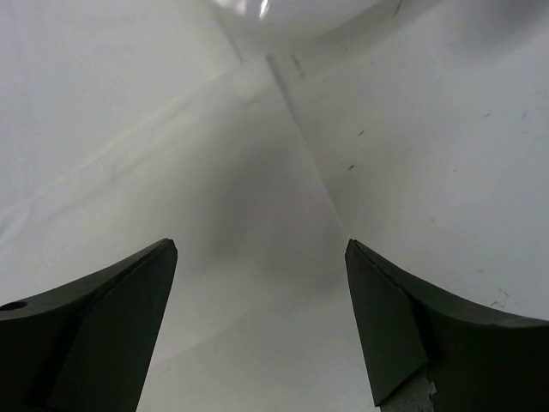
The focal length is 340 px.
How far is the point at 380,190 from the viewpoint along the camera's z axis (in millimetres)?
223

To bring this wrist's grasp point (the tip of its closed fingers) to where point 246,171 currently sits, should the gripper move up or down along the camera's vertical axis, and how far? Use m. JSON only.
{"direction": "up", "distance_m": 0.041}

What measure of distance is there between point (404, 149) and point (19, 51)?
22.3cm

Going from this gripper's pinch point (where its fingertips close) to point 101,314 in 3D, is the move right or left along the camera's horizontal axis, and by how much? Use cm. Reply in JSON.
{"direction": "left", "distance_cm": 3.9}

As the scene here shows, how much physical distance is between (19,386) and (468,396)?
8.5 centimetres

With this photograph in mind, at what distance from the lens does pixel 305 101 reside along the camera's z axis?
0.198m

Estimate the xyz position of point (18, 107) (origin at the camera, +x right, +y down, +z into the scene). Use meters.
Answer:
(-0.138, -0.056, 0.179)

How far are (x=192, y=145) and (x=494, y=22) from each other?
0.634 ft

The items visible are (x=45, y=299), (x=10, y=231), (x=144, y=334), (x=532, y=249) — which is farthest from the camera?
(x=532, y=249)

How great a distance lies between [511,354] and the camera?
0.050 metres

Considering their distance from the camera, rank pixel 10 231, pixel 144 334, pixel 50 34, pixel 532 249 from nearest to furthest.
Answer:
pixel 144 334 < pixel 50 34 < pixel 10 231 < pixel 532 249

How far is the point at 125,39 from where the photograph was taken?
0.175m

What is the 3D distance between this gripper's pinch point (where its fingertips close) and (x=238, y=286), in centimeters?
9.2

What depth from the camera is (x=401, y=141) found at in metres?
0.214

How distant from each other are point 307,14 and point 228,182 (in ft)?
0.343

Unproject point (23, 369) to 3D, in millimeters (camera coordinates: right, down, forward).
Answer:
(-46, 29, 61)

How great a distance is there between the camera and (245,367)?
0.843 ft

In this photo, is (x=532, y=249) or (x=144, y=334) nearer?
(x=144, y=334)

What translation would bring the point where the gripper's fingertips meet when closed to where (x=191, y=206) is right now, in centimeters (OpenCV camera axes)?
(-4.6, -2.0, 6.0)

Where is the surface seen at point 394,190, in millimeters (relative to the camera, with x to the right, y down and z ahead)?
(80, -14, 225)

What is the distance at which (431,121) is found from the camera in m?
0.212

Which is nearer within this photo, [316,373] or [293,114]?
[293,114]

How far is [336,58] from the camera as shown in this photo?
192mm

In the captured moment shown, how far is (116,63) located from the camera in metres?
0.178

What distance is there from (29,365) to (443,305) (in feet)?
0.287

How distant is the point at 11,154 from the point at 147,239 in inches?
3.42
